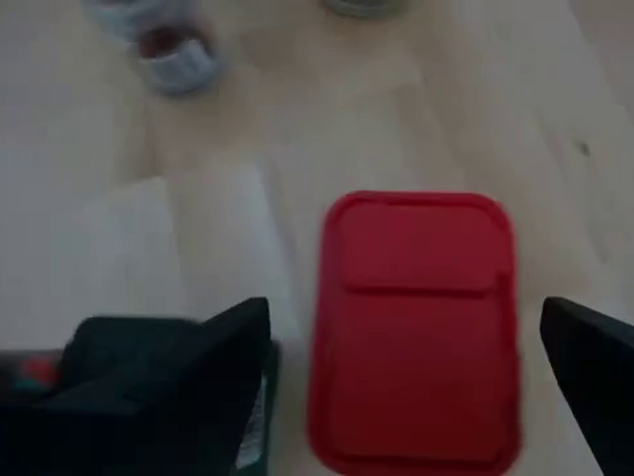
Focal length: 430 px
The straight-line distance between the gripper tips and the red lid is 0.8 inches.
